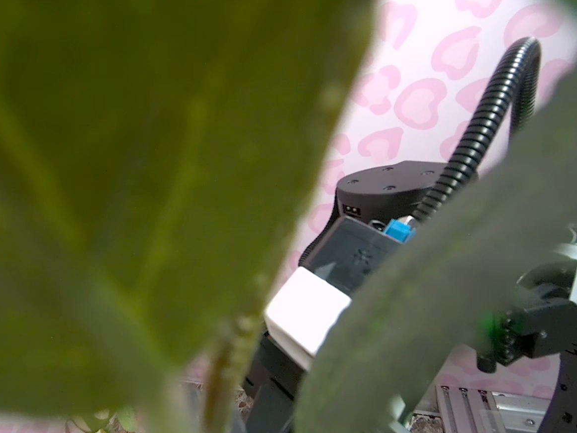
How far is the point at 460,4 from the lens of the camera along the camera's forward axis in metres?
0.534

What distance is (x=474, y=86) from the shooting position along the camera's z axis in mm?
566

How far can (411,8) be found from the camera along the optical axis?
0.543 meters

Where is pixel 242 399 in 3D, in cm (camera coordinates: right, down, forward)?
(-4.3, 15.4, 30.0)

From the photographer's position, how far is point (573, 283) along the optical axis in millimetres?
258

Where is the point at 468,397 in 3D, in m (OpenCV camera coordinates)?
(0.332, 0.328, 0.748)

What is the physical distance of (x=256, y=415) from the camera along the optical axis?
0.163 meters

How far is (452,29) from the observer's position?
546mm

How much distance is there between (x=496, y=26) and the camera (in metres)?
0.537

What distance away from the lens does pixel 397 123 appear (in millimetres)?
603

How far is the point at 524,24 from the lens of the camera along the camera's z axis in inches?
20.92
